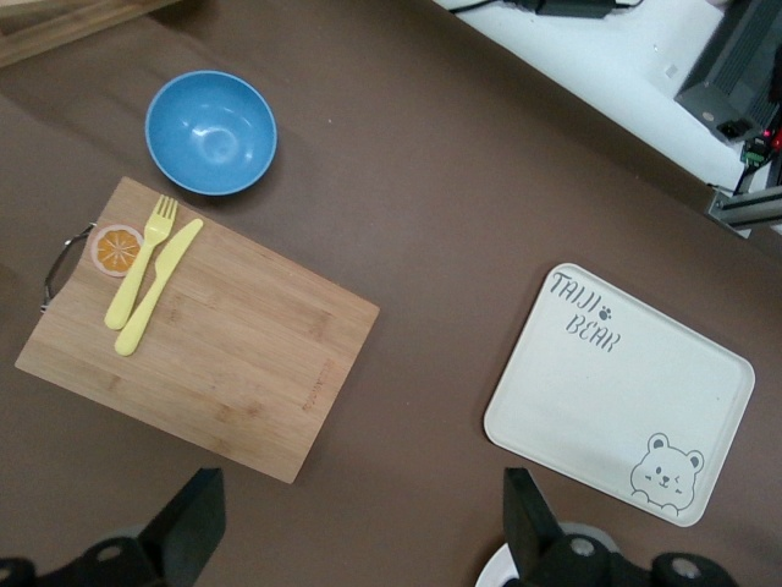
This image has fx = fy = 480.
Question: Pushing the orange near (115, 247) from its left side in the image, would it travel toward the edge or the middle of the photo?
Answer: the middle

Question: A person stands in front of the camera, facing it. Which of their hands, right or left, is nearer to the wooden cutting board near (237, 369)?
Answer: right

